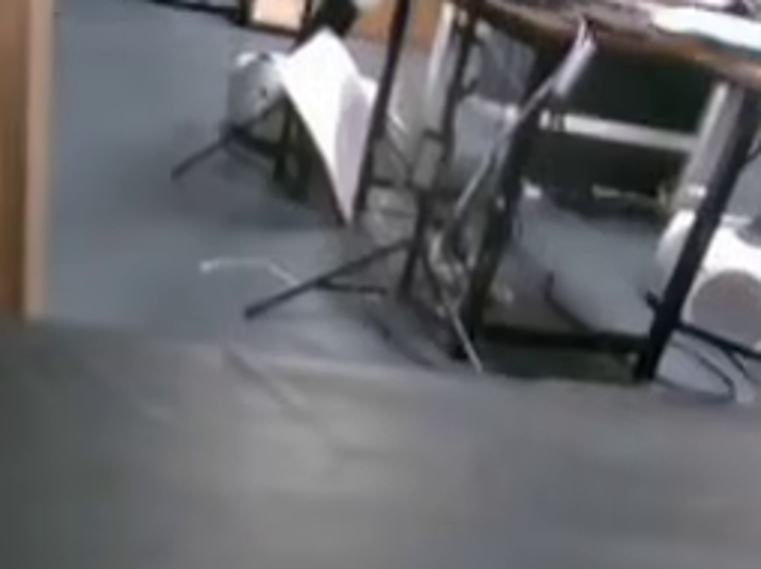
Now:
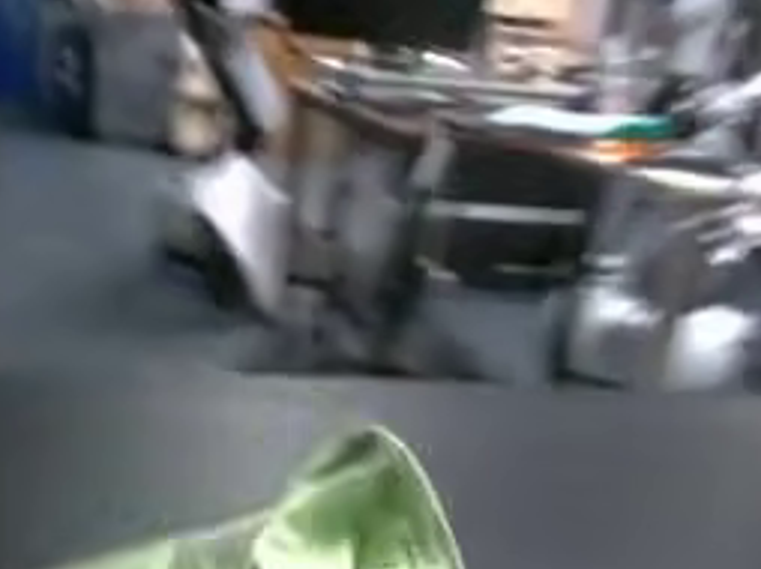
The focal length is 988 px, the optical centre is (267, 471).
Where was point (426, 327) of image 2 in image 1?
[520, 253]
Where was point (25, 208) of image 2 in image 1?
[87, 68]
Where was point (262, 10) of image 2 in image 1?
out of view
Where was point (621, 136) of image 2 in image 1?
out of view
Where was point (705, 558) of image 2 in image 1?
out of view
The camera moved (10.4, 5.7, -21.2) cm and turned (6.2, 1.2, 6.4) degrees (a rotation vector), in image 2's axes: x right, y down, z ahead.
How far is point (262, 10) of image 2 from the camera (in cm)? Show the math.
In image 1: out of view, so can't triangulate
Estimated depth: about 289.1 cm
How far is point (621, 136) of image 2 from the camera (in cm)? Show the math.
In image 1: out of view, so can't triangulate
Estimated depth: about 187.6 cm
